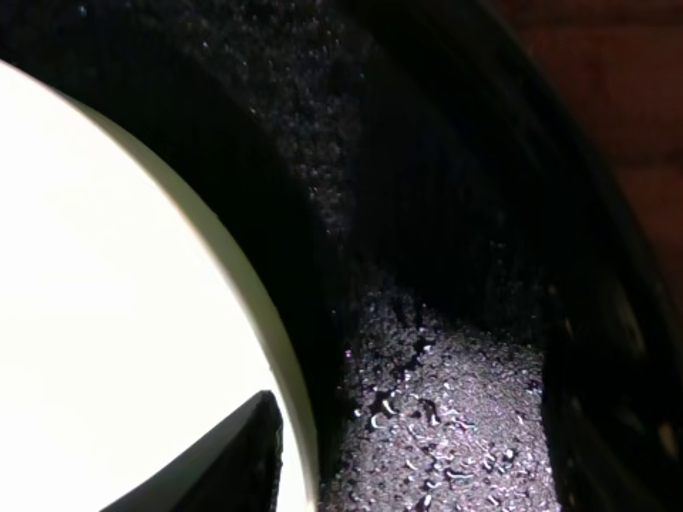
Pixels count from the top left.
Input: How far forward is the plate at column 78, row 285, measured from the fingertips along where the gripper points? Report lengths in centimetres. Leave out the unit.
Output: 3.2
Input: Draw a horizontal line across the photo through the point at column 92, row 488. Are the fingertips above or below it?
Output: above
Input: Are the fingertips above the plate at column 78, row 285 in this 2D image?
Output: no
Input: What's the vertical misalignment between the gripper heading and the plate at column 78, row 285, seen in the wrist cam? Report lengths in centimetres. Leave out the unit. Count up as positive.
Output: 1.5
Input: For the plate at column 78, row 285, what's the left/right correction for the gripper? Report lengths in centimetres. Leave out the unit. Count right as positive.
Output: -8.3
